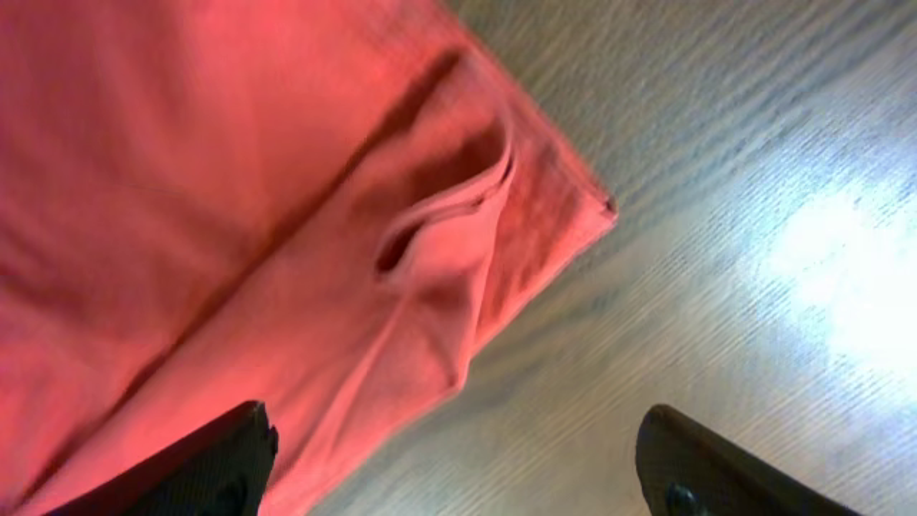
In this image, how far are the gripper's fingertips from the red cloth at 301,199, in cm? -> about 9.5 cm
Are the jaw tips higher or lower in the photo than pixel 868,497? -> higher
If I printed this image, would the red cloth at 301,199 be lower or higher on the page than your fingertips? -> higher
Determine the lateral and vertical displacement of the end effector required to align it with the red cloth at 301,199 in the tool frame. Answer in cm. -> left by 5.1 cm, then up by 2.4 cm
